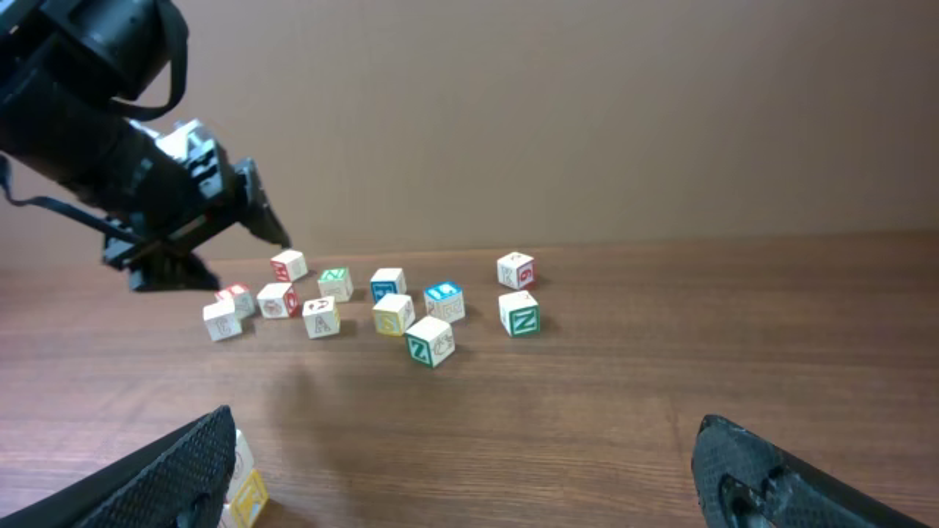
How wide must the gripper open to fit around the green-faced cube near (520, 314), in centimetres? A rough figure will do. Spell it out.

Four centimetres.

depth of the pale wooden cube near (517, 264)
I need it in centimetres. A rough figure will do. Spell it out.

Fifty-two centimetres.

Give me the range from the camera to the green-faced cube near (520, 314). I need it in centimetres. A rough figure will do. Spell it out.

Forty-four centimetres.

